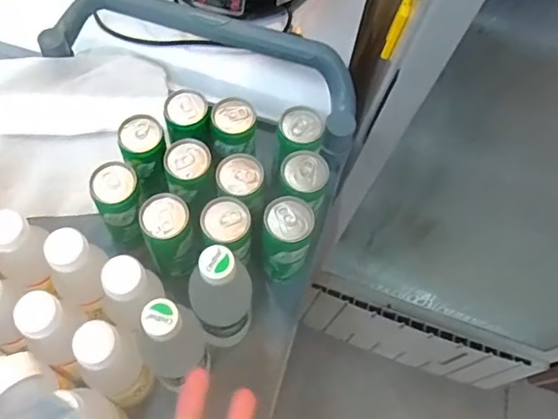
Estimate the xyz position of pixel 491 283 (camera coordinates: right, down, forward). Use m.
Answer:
(0.423, 0.145, 1.154)

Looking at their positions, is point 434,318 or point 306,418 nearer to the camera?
point 434,318

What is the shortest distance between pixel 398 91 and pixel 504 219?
485 millimetres

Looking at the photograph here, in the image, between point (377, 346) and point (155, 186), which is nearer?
point (155, 186)

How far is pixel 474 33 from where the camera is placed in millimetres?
579

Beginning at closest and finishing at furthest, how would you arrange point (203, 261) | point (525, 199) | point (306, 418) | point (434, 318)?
1. point (203, 261)
2. point (525, 199)
3. point (434, 318)
4. point (306, 418)

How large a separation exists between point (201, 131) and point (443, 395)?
1.168 metres

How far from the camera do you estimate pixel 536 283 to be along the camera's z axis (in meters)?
1.100

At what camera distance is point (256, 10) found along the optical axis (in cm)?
88.4

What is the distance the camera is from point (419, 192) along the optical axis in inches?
36.81

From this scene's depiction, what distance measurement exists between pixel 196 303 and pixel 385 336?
3.081ft

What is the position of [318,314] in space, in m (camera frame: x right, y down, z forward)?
(0.100, 0.277, 1.495)

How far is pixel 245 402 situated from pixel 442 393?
1.304 m

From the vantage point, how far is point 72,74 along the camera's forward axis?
76.4 cm

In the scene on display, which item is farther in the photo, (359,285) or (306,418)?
(306,418)

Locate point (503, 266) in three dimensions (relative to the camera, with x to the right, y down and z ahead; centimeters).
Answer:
(43.2, 10.6, 111.4)

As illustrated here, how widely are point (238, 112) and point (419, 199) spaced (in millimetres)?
428

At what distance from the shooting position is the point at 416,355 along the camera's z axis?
1.412 meters

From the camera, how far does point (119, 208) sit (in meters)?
0.614

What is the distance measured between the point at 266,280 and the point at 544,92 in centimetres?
54.2

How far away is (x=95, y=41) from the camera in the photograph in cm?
84.1

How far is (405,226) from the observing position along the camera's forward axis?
993mm

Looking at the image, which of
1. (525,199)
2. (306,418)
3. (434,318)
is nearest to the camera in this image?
(525,199)
